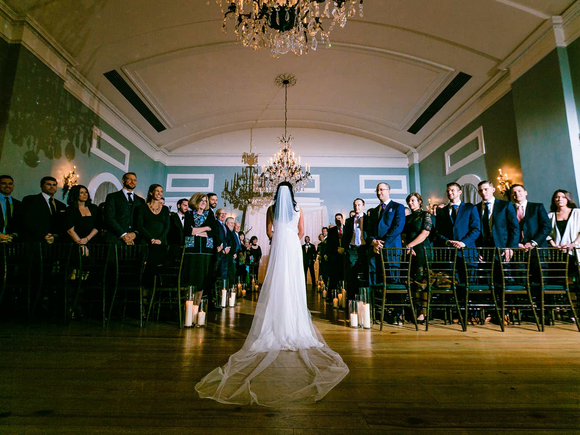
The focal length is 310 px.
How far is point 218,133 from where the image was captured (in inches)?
405

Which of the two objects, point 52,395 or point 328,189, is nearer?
point 52,395

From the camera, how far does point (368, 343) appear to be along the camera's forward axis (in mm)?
2371

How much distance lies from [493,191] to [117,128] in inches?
334

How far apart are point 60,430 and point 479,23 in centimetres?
729

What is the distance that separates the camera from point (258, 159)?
34.0 feet

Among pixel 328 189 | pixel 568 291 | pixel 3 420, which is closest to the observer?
pixel 3 420

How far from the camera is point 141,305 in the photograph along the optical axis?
2.91m

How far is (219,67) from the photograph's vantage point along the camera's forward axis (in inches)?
277

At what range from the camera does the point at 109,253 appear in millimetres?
2908

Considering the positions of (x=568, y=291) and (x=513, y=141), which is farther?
(x=513, y=141)

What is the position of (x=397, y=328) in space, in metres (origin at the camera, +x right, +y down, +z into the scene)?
(1.07, 1.10, 3.07)

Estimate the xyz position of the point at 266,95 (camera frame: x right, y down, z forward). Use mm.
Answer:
(-648, -3347, 8399)

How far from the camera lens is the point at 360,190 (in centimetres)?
1021

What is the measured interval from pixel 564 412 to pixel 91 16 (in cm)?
749

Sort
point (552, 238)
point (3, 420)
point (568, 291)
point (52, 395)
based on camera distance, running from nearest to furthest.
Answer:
1. point (3, 420)
2. point (52, 395)
3. point (568, 291)
4. point (552, 238)

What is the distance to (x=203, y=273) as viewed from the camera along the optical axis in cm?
366

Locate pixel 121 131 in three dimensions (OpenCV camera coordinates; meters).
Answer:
(-4.55, -2.34, 8.25)

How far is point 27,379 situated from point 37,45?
6344 mm

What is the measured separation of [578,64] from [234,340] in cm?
636

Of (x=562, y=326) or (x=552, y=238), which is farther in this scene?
(x=552, y=238)

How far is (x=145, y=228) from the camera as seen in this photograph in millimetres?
3461

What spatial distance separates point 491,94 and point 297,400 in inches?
307
